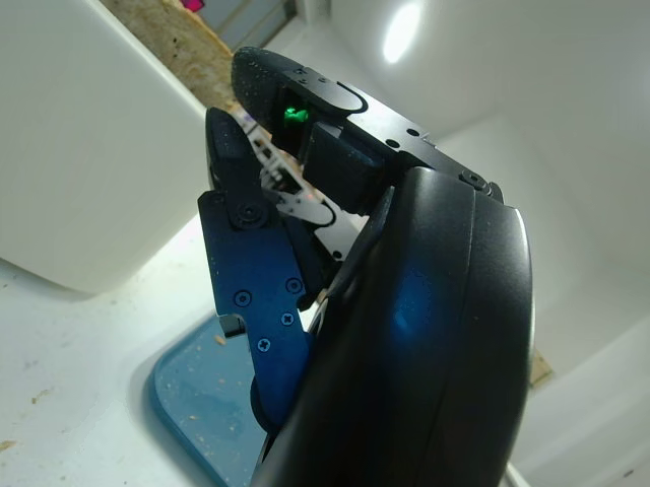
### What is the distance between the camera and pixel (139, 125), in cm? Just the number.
17.5

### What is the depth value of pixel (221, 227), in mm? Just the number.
83

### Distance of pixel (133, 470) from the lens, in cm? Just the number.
17.6

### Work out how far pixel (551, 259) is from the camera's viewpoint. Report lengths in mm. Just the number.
3079

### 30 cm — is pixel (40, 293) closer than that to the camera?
yes

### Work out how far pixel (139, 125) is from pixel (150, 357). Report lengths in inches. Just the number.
6.8

